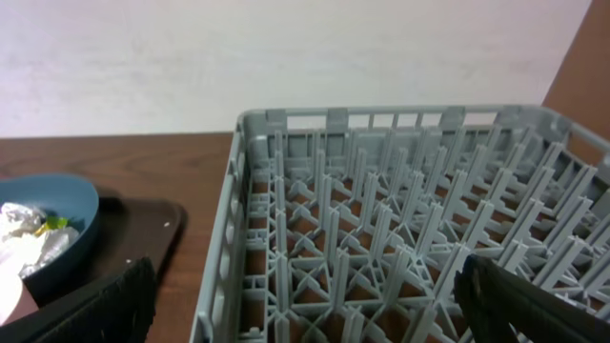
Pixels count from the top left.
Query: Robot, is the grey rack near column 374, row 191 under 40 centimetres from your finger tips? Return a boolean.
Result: True
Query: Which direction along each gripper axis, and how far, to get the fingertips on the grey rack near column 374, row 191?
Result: Right: 8.1 centimetres, then down: 10.0 centimetres, then forward: 24.3 centimetres
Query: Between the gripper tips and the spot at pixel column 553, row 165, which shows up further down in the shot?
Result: The gripper tips
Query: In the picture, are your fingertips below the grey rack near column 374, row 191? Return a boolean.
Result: True
